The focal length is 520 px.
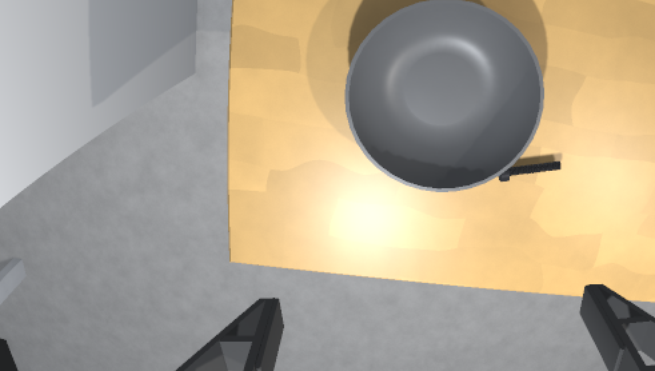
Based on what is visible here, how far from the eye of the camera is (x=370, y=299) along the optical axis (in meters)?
1.52

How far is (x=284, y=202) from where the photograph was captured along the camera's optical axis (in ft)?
1.49

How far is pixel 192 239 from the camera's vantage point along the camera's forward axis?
58.82 inches

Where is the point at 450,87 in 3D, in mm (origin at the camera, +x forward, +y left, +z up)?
(395, -95, 79)

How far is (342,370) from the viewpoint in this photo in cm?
164.4

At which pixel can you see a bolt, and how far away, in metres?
(530, 170), 0.408 metres

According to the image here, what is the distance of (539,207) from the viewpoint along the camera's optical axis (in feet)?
1.41

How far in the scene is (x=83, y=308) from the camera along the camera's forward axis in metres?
1.66

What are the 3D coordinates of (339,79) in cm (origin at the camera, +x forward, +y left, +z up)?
(40.7, -0.9, 8.5)

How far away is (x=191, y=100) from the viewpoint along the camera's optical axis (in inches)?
52.19

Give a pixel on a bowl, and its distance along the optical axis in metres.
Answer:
(444, 95), 0.398 metres

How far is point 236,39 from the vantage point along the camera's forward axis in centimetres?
40.2
